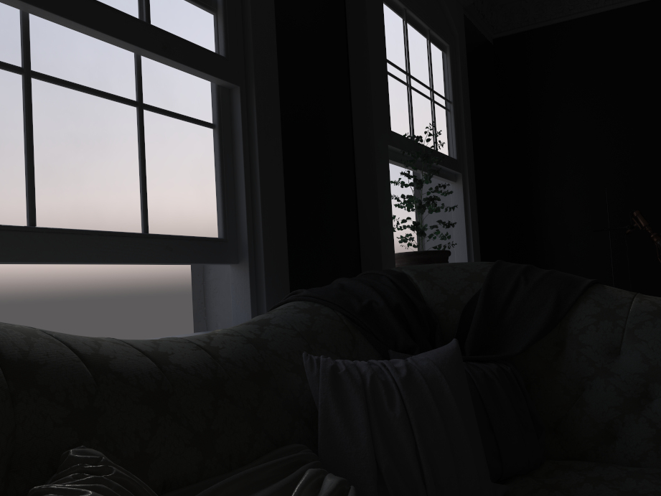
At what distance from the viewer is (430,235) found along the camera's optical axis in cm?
400

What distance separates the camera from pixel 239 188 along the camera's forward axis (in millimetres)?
2584

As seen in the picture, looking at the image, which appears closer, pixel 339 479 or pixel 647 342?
pixel 339 479

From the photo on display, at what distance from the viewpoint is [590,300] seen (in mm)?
2272

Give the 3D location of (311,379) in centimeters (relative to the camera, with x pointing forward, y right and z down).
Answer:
(168, -5, 35)

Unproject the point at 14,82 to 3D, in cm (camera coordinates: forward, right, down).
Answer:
(182, -89, -47)

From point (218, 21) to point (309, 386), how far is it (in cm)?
155

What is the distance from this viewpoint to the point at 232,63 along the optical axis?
256 centimetres

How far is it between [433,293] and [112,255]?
1.12 metres

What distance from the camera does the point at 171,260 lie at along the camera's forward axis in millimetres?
2252

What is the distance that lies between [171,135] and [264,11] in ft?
2.56

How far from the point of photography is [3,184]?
1763 millimetres

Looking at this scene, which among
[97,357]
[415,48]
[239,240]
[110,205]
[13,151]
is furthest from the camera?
[415,48]

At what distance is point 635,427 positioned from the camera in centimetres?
207

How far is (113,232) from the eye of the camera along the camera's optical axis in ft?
6.73

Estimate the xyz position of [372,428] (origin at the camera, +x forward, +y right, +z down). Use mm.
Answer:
(1601, 105, 455)

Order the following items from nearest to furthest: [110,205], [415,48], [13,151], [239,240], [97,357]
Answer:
[97,357], [13,151], [110,205], [239,240], [415,48]

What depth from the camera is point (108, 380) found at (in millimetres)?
1234

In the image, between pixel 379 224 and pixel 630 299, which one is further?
pixel 379 224

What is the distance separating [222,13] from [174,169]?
2.27 feet

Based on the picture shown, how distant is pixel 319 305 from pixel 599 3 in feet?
17.4

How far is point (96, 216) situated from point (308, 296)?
73 centimetres

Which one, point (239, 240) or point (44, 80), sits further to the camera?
point (239, 240)
